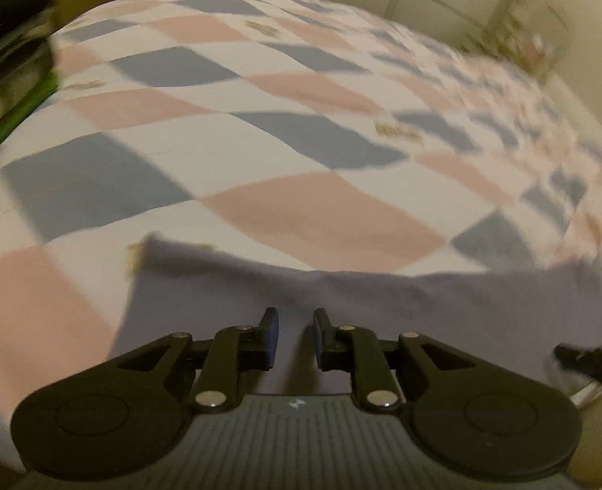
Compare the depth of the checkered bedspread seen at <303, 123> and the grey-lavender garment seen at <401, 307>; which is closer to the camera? The grey-lavender garment
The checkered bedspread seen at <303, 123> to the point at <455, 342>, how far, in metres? 0.30 m
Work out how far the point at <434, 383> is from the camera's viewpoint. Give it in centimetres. 6 cm
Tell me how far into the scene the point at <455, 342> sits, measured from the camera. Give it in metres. 0.19 m
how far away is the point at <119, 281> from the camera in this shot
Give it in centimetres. 16 cm
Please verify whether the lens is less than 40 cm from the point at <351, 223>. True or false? True
